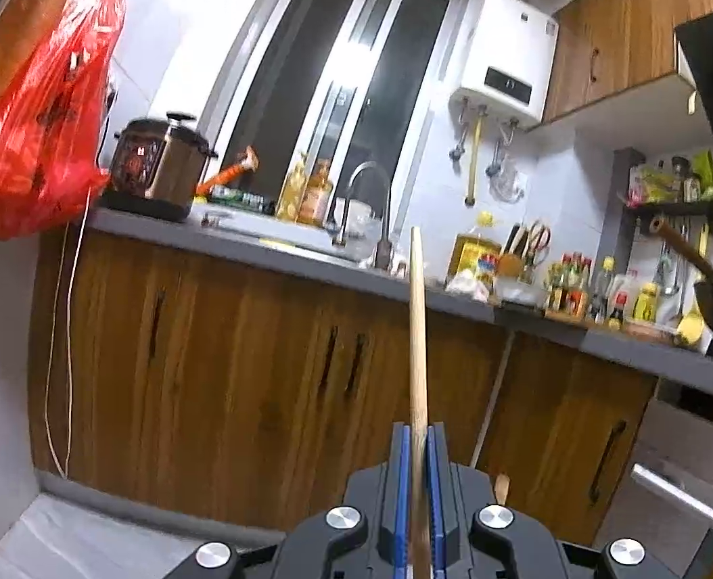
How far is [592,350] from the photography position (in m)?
0.661

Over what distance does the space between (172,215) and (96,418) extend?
1.812ft

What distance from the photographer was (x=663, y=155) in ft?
3.782

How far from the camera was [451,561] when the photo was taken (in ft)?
0.212

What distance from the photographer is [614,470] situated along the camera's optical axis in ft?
1.790

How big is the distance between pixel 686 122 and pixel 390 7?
1.343 meters

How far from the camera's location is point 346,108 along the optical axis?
1616 millimetres

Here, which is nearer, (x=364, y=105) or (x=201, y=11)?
(x=201, y=11)

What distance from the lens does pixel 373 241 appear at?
1.455 m

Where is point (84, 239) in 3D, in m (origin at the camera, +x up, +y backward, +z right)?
(0.133, -0.823, -0.642)

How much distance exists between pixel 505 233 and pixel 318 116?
87.3 centimetres

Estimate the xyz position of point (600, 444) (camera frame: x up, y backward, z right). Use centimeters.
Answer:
(-26.6, -59.9, 42.1)

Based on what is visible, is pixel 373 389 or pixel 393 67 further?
pixel 393 67

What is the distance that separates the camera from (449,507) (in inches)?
3.04

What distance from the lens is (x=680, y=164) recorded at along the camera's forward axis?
3.226ft

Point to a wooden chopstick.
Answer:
(419, 333)

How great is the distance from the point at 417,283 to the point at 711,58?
1.194 m

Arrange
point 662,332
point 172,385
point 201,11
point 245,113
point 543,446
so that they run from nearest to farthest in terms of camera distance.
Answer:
point 543,446, point 172,385, point 662,332, point 201,11, point 245,113
